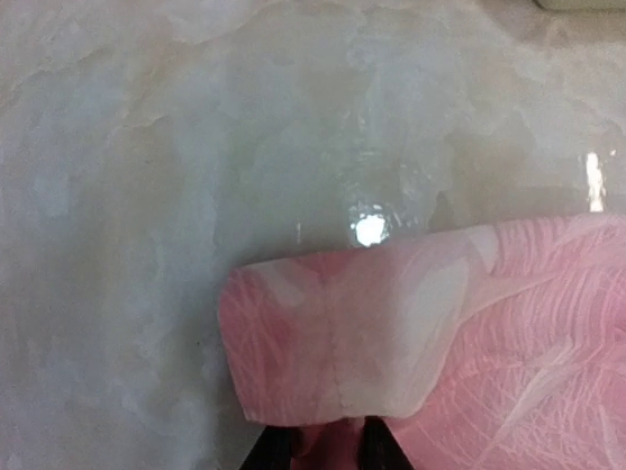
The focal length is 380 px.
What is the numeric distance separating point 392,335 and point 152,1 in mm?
138

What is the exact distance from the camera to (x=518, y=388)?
0.298ft

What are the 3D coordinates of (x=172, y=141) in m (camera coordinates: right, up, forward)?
(-0.043, 0.028, 0.108)

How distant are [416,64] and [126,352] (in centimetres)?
12.4

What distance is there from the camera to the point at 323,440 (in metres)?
0.083

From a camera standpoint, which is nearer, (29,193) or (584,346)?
(584,346)

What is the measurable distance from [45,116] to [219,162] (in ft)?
0.249

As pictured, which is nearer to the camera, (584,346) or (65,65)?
(584,346)

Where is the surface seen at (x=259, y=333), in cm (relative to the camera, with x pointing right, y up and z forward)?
(-1.4, -2.5, 9.5)

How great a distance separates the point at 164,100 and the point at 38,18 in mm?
90

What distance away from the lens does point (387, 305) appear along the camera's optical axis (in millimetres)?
94

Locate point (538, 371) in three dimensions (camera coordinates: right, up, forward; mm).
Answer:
(64, -39, 91)

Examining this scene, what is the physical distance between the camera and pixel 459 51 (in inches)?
4.16

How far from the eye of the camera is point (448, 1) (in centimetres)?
10.8

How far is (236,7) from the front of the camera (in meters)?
0.112

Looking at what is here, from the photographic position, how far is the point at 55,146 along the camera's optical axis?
11.2 cm

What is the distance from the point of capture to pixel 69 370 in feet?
0.341

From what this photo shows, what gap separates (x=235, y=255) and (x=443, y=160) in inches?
2.53

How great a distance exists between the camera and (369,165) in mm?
104

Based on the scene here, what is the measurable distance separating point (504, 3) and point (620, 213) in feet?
0.271

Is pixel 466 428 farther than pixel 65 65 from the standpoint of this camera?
No
